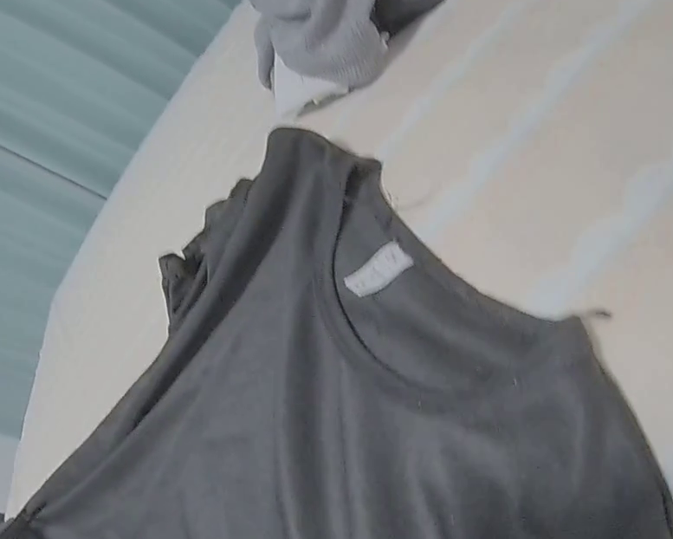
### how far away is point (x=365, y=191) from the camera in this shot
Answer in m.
about 0.264 m

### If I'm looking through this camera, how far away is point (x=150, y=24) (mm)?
about 1275 mm

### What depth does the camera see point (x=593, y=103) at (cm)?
about 18.4 cm

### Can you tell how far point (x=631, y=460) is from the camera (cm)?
about 11.0 cm

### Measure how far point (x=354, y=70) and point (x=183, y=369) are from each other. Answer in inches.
about 10.3 in

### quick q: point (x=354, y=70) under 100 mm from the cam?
no

